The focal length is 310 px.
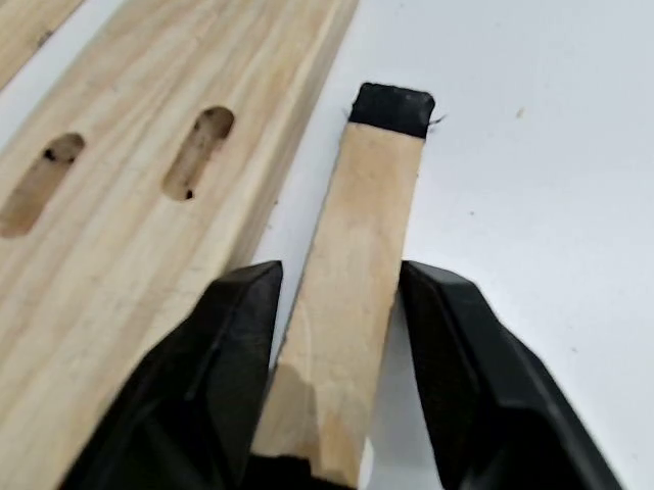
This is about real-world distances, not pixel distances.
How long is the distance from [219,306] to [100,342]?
4.5 cm

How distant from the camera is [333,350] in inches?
3.27

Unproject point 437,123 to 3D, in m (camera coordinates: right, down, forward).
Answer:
(0.041, -0.054, 0.121)

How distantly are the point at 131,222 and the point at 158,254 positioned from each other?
1.7cm

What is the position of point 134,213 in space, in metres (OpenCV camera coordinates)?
(-0.065, -0.015, 0.102)

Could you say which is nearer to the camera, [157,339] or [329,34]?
[157,339]

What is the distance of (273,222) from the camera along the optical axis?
11.2cm

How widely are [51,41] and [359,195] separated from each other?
0.185 m

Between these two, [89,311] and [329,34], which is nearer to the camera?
[89,311]

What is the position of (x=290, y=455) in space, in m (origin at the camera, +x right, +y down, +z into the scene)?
(-0.010, 0.047, 0.074)

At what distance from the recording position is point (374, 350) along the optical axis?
8.3cm

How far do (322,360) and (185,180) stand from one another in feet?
0.248

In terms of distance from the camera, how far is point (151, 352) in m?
0.061

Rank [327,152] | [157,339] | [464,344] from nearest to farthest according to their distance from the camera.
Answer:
[464,344] < [157,339] < [327,152]

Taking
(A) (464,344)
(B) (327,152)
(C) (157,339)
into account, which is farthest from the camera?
(B) (327,152)

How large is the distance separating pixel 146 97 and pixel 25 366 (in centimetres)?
10.0

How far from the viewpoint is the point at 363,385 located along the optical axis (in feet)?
0.261

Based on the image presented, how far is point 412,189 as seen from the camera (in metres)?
0.099

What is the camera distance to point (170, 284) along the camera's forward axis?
0.092 metres

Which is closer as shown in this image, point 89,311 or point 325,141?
point 89,311

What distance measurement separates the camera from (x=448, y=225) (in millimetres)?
106

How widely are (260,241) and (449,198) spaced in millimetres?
69

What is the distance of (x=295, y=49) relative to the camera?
0.403 feet
